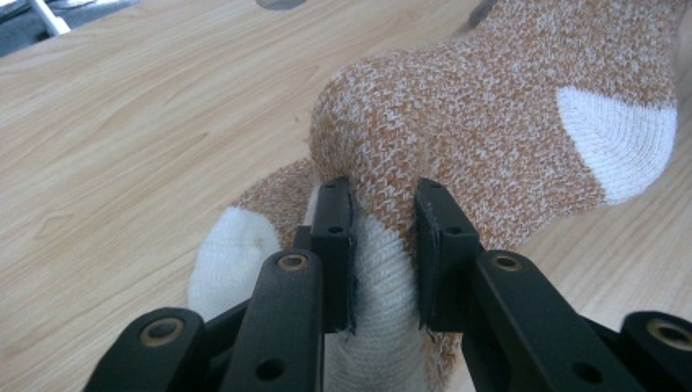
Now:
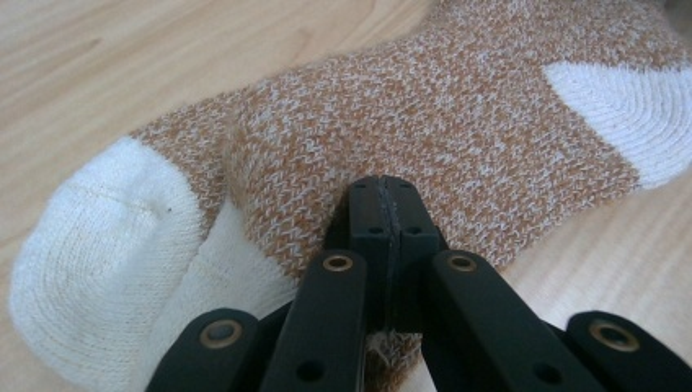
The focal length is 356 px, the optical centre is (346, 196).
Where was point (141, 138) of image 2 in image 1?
[239, 205]
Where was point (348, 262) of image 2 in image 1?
on the gripper
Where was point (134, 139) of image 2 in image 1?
[235, 207]
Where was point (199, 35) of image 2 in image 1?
[270, 126]
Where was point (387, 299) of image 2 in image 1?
moved
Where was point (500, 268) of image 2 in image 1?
hidden
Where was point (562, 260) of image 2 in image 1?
hidden
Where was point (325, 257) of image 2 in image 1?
on the gripper
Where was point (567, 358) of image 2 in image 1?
on the gripper
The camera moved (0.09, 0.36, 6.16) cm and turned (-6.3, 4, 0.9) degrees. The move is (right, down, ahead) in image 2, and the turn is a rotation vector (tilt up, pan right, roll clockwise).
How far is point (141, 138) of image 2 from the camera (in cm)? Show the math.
Match in image 1: (239, 205)
Lens distortion: small
Corrected for the turn = (239, 205) rotated by (6.3, -4, -0.9) degrees = (211, 167)
Shift in x = 211 - 141 = 70 px
Pixels from centre = 211 - 346 = -135 px
Depth = (focal length * move right - pixels from centre * move ahead) / shift = (356 * 0.09 - (-135) * 6.16) / 70 = (32.04 - (-831.6)) / 70 = 863.64 / 70 = 12.3 cm
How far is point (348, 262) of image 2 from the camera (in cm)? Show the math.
Match in image 1: it moves with the camera, so can't triangulate
Depth by eye: about 7.3 cm
